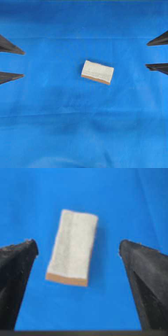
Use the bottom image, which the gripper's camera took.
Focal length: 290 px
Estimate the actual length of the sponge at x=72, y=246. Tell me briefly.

The span of the sponge at x=72, y=246 along its longest direction is 11.2 cm.

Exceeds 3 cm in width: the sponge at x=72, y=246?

yes

